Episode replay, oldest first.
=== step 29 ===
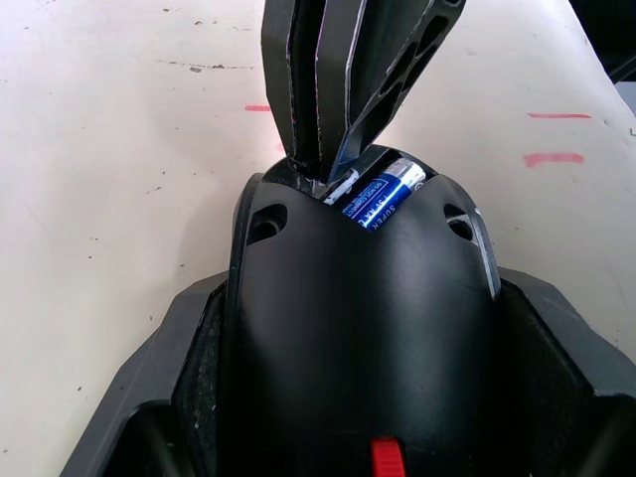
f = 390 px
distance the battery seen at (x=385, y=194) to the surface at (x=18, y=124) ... 11.9 cm
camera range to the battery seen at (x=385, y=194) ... 8.7 cm
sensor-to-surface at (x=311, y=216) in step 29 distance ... 8.4 cm
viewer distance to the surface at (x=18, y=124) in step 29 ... 12.3 cm
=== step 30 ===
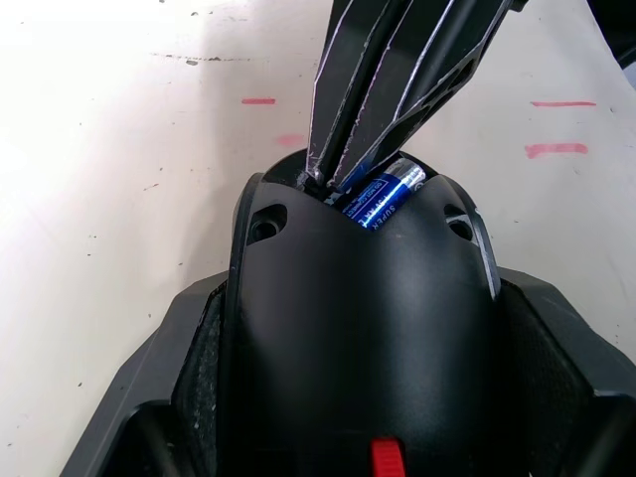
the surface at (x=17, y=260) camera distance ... 10.1 cm
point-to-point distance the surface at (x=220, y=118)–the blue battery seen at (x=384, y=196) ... 6.8 cm
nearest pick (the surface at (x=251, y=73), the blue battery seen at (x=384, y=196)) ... The blue battery seen at (x=384, y=196)
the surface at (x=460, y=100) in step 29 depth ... 13.6 cm
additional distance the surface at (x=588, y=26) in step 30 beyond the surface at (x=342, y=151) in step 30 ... 6.5 cm
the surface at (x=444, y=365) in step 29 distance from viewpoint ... 7.1 cm
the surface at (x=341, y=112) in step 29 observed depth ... 7.5 cm
